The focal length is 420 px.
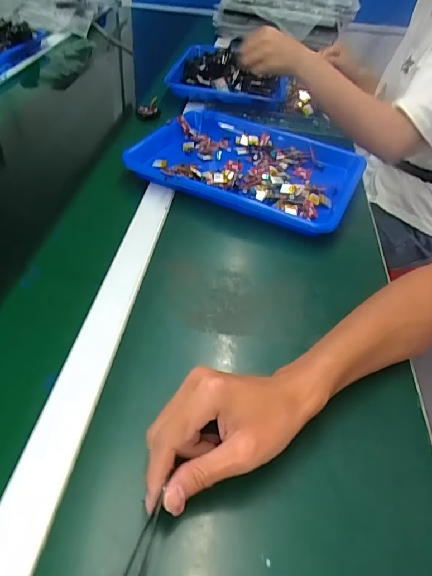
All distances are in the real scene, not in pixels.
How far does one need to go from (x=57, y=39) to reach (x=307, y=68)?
2.533 feet

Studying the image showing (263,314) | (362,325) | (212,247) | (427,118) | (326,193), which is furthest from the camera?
(427,118)

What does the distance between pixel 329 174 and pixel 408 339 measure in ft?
1.161

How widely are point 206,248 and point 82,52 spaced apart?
3.255 feet

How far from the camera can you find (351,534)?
0.307 meters

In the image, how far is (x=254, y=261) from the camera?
0.535 meters

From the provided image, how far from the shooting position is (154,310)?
437mm

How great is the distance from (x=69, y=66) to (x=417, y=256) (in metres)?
1.131

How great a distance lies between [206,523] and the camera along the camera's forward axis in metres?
0.302

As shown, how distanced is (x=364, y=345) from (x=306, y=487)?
131mm

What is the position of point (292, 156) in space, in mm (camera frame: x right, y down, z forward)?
(129, -221, 700)

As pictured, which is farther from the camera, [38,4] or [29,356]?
[38,4]

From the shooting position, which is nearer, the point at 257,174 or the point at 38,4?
the point at 257,174

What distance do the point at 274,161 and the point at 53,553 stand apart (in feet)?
1.974

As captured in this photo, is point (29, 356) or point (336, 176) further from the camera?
point (336, 176)

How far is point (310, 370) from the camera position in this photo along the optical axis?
0.348 m

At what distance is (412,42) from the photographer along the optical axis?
84.0 cm

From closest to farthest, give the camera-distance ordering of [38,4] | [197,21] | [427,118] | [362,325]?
[362,325] < [427,118] < [38,4] < [197,21]

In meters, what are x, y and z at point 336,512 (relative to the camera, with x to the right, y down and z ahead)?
(0.092, 0.171, 0.317)

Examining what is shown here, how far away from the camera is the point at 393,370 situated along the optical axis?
408 millimetres

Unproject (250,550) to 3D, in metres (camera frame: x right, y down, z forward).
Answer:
(0.024, 0.186, 0.294)

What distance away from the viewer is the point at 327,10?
113.3 cm

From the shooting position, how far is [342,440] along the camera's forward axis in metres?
0.357
